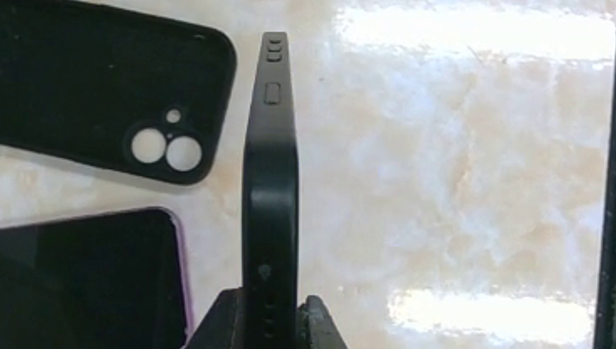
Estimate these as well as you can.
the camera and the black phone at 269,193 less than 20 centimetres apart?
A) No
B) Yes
B) Yes
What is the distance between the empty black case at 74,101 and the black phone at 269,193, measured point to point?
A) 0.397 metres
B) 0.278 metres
B) 0.278 metres
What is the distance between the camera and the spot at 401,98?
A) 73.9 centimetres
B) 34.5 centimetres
B) 34.5 centimetres
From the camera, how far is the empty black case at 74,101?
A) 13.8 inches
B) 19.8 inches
A) 13.8 inches
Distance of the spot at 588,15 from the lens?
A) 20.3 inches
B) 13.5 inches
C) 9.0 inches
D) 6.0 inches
B) 13.5 inches
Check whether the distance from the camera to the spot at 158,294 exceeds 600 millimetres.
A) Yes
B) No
B) No
